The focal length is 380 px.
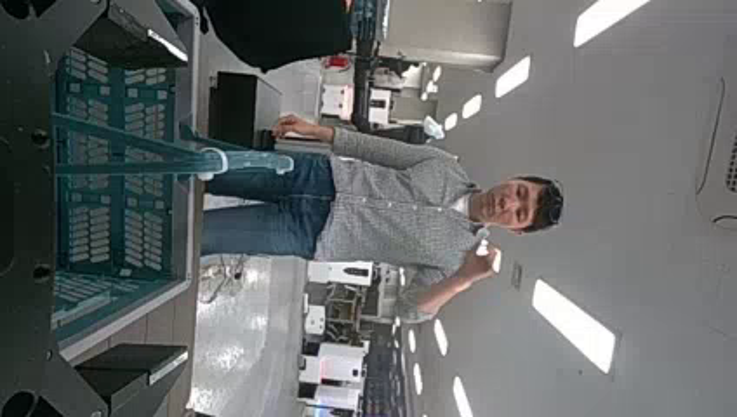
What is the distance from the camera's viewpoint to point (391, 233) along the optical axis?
1.24 meters

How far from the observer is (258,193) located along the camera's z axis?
1277mm

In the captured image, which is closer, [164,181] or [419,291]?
[164,181]

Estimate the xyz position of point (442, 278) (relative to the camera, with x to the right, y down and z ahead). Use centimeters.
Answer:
(24.1, 22.4, 127.6)

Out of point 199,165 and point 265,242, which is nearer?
point 199,165

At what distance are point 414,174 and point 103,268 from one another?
100.9 centimetres

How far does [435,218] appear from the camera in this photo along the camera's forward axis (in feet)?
4.13

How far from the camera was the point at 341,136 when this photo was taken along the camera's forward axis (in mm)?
1376

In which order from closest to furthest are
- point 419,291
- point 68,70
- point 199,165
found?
point 199,165 → point 68,70 → point 419,291

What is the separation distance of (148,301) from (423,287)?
950mm

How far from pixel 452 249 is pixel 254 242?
647 mm

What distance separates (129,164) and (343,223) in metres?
1.02

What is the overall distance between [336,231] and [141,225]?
833mm

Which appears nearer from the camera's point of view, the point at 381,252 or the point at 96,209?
the point at 96,209

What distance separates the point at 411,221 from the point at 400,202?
0.07 meters

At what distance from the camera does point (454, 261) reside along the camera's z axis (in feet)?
4.13

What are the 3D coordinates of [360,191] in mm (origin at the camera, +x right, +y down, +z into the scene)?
(-34, -69, 1253)

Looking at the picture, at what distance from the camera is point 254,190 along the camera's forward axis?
1.27m

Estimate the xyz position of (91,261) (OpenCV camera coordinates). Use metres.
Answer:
(-0.316, 0.055, 0.423)

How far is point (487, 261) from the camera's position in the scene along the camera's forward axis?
3.574 feet

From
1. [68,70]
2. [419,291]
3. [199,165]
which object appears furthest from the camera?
[419,291]

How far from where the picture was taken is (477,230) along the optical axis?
50.86 inches

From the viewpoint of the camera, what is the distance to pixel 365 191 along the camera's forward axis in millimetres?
1255
